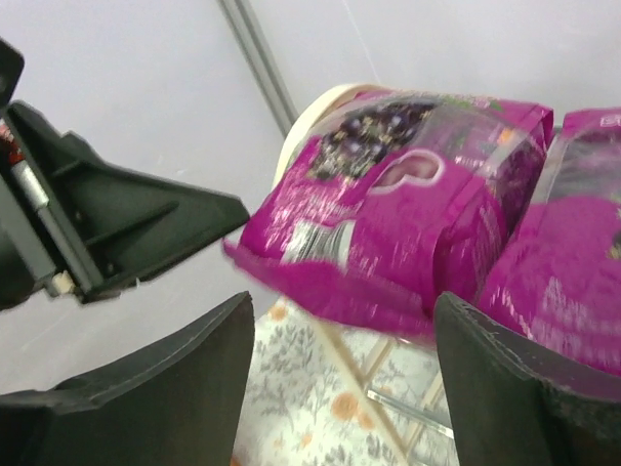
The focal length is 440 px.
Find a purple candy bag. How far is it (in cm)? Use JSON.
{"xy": [384, 220], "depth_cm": 18.3}
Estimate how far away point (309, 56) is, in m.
0.59
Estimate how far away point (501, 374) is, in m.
0.08
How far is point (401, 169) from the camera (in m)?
0.20
